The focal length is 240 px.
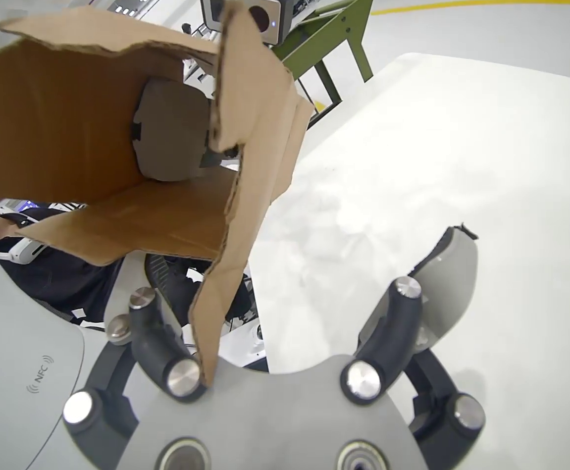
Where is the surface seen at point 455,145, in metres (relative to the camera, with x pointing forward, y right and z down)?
(0.351, 0.263, -0.137)

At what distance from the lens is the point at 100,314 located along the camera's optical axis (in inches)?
33.23

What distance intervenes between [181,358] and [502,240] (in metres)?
0.33

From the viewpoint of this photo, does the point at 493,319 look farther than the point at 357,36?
No

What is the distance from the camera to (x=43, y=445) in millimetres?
208

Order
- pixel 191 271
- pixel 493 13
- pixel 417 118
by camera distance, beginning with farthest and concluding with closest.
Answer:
pixel 493 13 → pixel 191 271 → pixel 417 118

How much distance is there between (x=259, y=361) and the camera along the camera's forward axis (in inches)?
25.23

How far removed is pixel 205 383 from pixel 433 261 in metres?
0.08

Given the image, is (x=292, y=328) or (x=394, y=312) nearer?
(x=394, y=312)

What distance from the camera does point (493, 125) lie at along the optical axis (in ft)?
1.07

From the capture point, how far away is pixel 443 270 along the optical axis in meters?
0.08

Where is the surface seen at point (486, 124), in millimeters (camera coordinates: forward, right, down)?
(337, 305, -167)

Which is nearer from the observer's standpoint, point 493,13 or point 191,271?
point 191,271

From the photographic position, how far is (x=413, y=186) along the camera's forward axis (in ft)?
1.19

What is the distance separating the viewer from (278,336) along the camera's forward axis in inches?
14.78

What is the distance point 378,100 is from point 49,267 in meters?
1.16

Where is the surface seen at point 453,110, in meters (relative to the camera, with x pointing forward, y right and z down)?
(0.386, 0.290, -0.213)

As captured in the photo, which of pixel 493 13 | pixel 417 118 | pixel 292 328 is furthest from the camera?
pixel 493 13

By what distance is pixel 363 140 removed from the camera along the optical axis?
0.49 metres

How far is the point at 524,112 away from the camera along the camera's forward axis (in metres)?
0.31

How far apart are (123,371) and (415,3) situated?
3625mm

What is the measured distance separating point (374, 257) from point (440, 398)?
28.3 cm

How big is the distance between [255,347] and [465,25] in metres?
2.52
